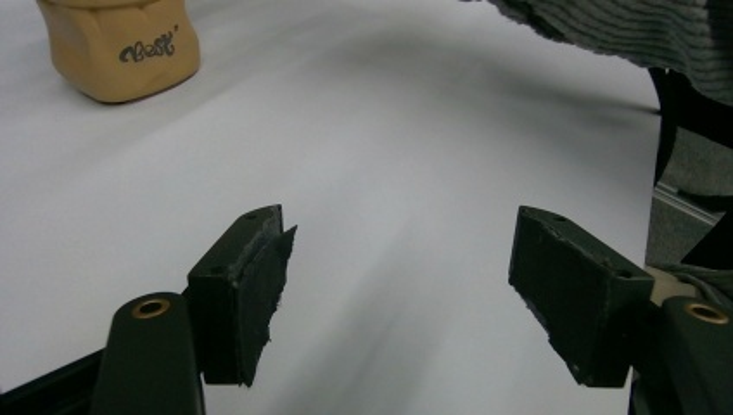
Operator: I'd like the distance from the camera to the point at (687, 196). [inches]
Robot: 44.1 inches.
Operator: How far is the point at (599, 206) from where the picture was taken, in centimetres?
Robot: 24.8 centimetres.
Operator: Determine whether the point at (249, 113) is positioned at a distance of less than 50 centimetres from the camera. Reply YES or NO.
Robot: YES.
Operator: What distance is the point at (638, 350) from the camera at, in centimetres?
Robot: 7.0 centimetres.
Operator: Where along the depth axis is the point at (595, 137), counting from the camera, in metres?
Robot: 0.293 metres.
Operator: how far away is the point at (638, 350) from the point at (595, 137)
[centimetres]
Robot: 27.1 centimetres.
